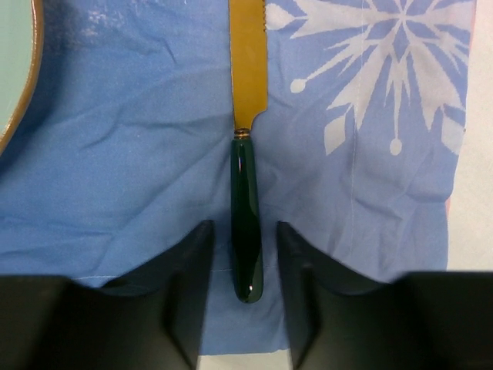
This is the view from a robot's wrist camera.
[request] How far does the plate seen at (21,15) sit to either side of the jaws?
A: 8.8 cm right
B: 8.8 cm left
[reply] B
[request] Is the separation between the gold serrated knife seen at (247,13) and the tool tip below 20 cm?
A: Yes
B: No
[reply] A
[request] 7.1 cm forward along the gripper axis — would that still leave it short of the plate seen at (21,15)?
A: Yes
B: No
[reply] B
